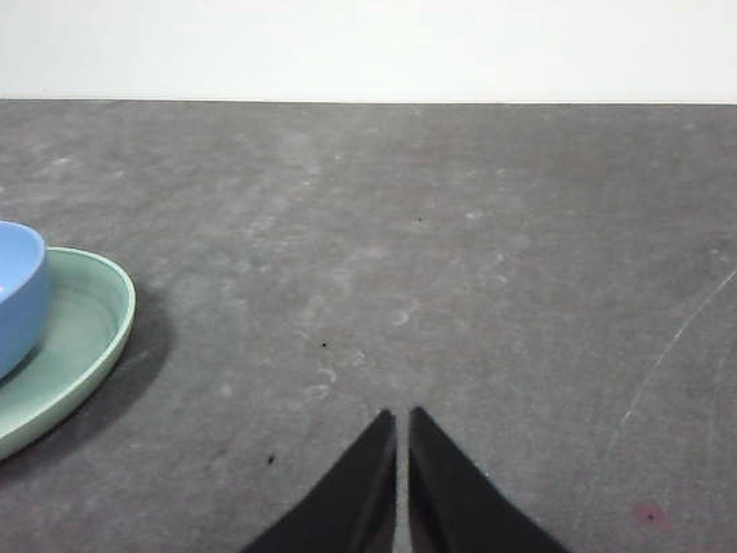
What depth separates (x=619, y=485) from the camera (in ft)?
0.81

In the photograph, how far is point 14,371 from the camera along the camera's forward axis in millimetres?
327

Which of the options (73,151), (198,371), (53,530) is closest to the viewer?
(53,530)

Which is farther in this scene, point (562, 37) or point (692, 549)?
point (562, 37)

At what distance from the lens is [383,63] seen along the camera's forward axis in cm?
70.4

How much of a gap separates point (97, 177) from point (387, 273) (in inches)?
12.96

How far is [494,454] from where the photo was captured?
265 mm

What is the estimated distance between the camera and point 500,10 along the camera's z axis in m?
0.65

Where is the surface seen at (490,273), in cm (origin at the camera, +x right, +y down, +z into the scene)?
(7.9, -0.2, 39.2)

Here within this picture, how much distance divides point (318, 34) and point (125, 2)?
231mm

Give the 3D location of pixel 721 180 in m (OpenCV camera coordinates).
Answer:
(0.286, -0.078, 0.487)

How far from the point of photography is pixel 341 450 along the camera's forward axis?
273mm

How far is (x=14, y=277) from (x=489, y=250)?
0.946ft

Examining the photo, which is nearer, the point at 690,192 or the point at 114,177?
the point at 690,192

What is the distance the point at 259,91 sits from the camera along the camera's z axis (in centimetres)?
75.7

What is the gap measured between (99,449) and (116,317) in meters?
0.09

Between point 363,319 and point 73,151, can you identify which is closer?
point 363,319

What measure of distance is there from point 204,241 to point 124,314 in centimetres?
12.2

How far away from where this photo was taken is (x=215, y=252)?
44.1 cm

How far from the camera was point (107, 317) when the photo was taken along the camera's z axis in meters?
0.36

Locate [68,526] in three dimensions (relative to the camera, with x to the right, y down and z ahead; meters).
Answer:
(-0.120, 0.100, 0.252)

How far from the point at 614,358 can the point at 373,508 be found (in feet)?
0.85

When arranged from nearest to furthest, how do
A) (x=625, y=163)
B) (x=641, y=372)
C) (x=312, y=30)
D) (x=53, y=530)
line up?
1. (x=53, y=530)
2. (x=641, y=372)
3. (x=625, y=163)
4. (x=312, y=30)
